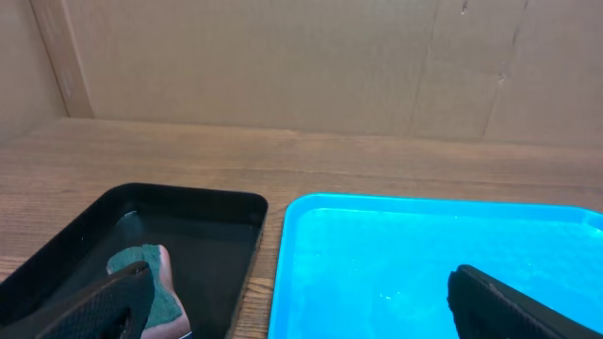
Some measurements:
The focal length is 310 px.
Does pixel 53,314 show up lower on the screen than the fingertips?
yes
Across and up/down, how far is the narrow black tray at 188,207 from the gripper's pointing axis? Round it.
left 14 cm; down 13 cm
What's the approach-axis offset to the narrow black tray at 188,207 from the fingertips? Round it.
24 cm
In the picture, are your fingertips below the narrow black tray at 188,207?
yes
